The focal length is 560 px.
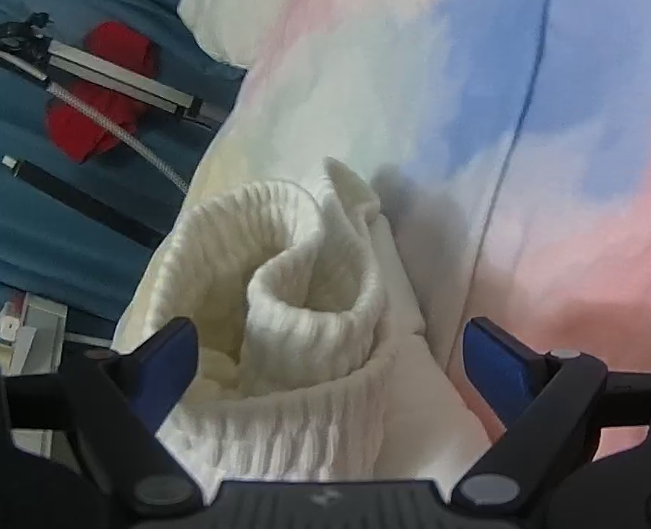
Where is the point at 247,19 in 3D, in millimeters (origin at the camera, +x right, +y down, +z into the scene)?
(-149, -459, 978)

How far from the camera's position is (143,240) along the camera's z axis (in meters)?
1.31

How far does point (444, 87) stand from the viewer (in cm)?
29.7

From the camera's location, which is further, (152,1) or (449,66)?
(152,1)

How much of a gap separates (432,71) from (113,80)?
1182 millimetres

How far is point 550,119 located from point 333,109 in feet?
0.67

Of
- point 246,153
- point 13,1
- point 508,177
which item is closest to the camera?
point 508,177

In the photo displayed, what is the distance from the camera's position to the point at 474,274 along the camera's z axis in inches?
9.69

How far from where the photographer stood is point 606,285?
190mm

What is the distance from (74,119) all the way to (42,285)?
30.75 inches

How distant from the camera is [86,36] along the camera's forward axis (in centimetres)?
136.5

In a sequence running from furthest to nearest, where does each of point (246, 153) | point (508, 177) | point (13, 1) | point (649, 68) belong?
point (13, 1)
point (246, 153)
point (508, 177)
point (649, 68)

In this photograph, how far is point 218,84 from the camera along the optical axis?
4.876 ft

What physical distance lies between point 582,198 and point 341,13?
284 millimetres

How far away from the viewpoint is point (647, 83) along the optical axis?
18.9cm

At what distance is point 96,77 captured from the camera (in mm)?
1253

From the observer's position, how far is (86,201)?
1244 mm

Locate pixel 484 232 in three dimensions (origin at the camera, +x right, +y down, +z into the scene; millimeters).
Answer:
(72, -14, 247)

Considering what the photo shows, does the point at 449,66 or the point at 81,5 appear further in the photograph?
the point at 81,5

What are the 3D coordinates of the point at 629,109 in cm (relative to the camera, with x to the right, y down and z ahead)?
(12.3, -6.0, 19.5)

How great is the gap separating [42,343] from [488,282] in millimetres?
1773

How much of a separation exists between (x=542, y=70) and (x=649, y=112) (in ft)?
0.21

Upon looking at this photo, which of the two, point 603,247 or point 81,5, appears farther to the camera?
point 81,5
